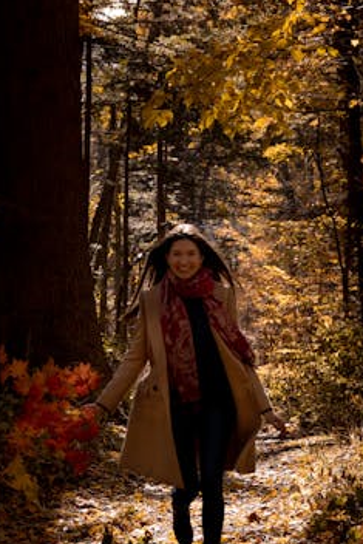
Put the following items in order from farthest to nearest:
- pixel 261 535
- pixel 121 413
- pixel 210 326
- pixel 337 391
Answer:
pixel 337 391, pixel 121 413, pixel 261 535, pixel 210 326

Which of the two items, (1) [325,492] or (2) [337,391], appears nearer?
(1) [325,492]

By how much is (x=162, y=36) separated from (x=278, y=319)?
11352 millimetres

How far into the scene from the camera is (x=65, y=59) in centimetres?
971

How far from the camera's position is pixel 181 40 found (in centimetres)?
1825

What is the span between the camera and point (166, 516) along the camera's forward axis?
813 centimetres

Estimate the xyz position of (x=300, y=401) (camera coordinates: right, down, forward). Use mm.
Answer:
(1815, 1955, 16511)

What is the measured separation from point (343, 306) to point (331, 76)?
644 cm

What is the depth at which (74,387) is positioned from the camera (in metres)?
9.23

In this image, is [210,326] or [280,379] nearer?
[210,326]

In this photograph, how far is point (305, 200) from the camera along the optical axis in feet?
84.3

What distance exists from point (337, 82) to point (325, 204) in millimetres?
5351

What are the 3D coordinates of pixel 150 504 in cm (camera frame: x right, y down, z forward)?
(-24, 181, 853)

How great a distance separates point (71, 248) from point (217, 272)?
383 cm

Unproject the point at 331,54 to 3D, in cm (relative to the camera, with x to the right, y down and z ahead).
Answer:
(127, -183, 887)

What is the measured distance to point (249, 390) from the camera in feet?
20.2

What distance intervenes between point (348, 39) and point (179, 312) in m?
10.2

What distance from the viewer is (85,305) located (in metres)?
10.0

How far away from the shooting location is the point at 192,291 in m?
6.08

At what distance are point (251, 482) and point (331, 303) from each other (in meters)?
14.4

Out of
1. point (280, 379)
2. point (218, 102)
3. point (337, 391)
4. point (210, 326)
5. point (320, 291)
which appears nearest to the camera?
point (210, 326)

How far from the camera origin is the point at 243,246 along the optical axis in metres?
39.3

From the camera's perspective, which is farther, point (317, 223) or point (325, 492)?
point (317, 223)
